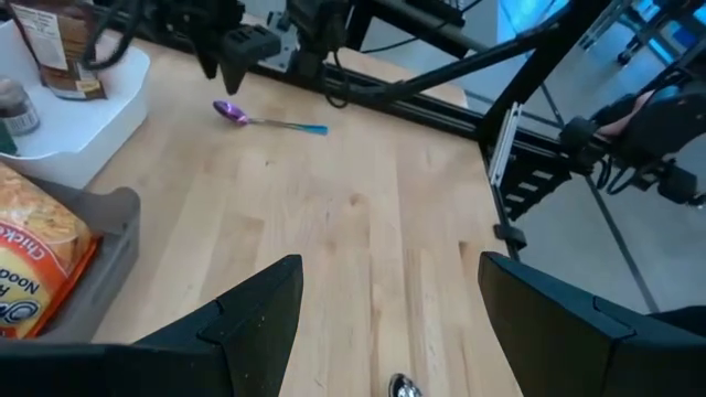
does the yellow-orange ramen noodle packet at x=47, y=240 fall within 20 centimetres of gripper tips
No
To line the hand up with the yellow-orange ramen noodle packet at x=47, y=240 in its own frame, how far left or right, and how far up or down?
27.0 centimetres left; 7.7 centimetres down
